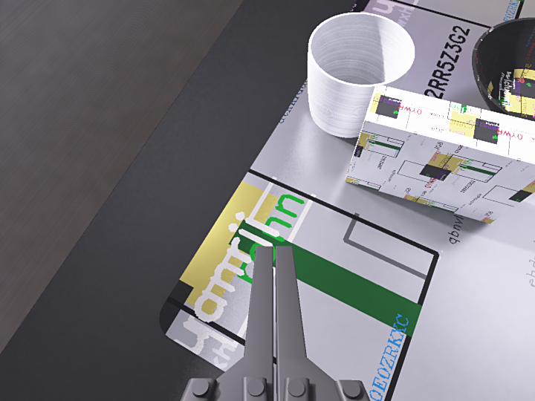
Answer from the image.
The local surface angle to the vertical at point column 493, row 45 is 38°.
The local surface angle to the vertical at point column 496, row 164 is 0°.
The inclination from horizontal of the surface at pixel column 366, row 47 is 86°.
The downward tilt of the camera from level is 64°.
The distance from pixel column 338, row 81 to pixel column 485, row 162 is 10.7 centimetres.
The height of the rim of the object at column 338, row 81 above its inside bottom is 6.3 centimetres.
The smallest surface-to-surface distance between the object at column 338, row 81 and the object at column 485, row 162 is 0.9 centimetres.
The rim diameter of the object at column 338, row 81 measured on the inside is 7.4 centimetres.
